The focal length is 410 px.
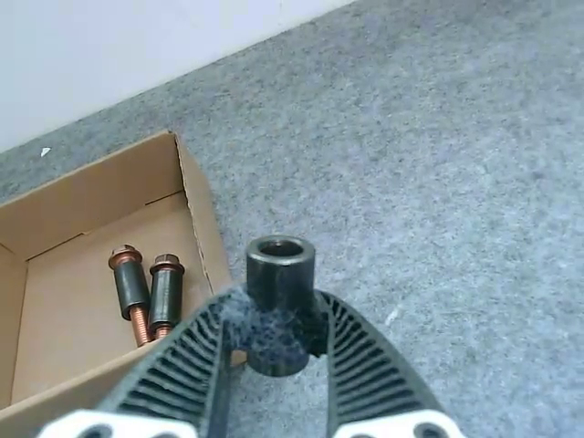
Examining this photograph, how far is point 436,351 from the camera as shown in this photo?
201mm

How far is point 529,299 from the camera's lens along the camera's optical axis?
0.669 ft

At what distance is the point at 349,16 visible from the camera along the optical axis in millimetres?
397

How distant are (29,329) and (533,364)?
0.301 meters

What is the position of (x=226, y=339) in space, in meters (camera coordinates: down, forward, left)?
(0.030, 0.104, 0.019)

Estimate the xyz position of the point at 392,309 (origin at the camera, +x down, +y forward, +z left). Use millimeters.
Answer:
(48, 219, -48)

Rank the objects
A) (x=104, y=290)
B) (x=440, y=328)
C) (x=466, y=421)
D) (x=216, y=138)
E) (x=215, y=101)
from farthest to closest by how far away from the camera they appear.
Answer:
(x=215, y=101) > (x=216, y=138) > (x=104, y=290) > (x=440, y=328) > (x=466, y=421)

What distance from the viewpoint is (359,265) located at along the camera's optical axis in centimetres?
23.9

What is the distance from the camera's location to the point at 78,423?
0.228ft

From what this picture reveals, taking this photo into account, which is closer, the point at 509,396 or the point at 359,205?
the point at 509,396

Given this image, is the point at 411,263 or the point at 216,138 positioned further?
the point at 216,138

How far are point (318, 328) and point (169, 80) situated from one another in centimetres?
38.2

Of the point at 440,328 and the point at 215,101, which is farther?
the point at 215,101

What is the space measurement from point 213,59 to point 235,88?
64mm

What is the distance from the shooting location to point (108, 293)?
0.276 m

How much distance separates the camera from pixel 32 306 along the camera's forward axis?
0.288 metres

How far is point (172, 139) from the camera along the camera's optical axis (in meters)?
0.279

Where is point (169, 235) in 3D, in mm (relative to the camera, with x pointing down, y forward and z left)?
(12, 292, 94)

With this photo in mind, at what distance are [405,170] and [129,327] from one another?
20.2cm

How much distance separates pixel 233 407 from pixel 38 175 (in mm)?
303

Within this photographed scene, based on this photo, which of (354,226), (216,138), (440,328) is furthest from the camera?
(216,138)

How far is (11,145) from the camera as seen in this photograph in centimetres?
42.5

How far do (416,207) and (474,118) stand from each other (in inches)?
3.26
